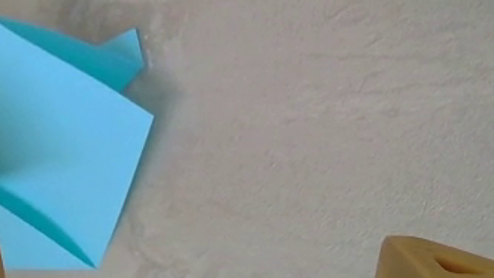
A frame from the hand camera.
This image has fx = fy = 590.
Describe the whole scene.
A light blue folded item that looks like paper lies at the left on a plain, slightly mottled grey surface. Part of a yellowish-brown gripper finger shows in the bottom right corner, with a sliver of another at the bottom left. The rest of the surface is empty.
After a 10 cm push forward along its pointing axis, is the end effector still shy of the paper at [58, 145]?
Yes
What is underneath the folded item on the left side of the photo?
A rough grey surface
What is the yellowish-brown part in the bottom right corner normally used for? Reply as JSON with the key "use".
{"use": "gripping and holding objects"}
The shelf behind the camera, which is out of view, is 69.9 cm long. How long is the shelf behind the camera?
The shelf behind the camera is 69.9 cm long.
how far left-right is the paper at [58, 145] relative to the hand
Use centimeters. Reply in plain English.
6.6 cm left, roughly.
